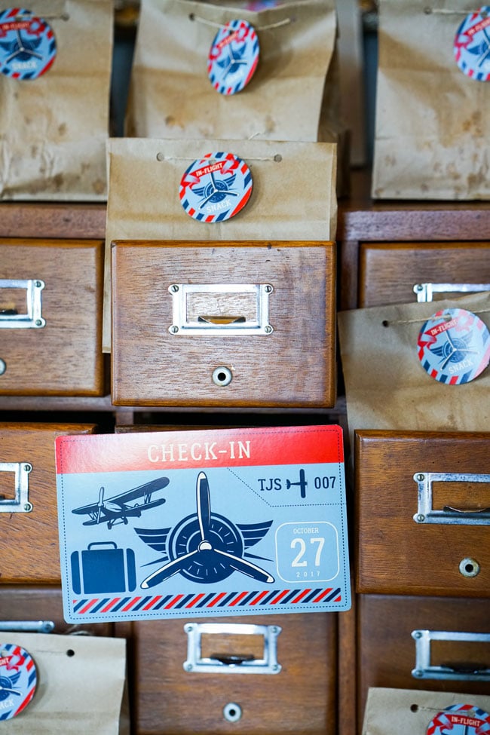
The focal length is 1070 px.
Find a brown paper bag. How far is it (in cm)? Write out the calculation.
Pixel: (264, 215)
Edge pixels: (108, 203), (334, 185)
Size in pixels = sqrt((334 - 108)^2 + (203 - 185)^2) = 227 px
Physical size ≈ 14.1 cm
Distance from the camera = focal length * physical size / size in pixels = 1070 * 14.1 / 227 = 66.5 cm
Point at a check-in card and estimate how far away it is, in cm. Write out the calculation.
Pixel: (203, 522)
Edge pixels: (60, 529), (345, 518)
Size in pixels = sqrt((345 - 60)^2 + (529 - 518)^2) = 285 px
Physical size ≈ 17.4 cm
Distance from the camera = focal length * physical size / size in pixels = 1070 * 17.4 / 285 = 65.3 cm
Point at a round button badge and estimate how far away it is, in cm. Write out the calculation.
Pixel: (233, 56)
Edge pixels: (224, 93), (243, 20)
Size in pixels = sqrt((243 - 224)^2 + (93 - 20)^2) = 75 px
Physical size ≈ 5.3 cm
Distance from the camera = focal length * physical size / size in pixels = 1070 * 5.3 / 75 = 75.6 cm
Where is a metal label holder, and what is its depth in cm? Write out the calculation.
Pixel: (220, 320)
Edge pixels: (172, 310), (268, 310)
Size in pixels = 268 - 172 = 96 px
Physical size ≈ 5.7 cm
Distance from the camera = focal length * physical size / size in pixels = 1070 * 5.7 / 96 = 63.5 cm
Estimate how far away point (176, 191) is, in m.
0.67
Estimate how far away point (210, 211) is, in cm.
66.1
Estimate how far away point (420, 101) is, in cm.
73.0
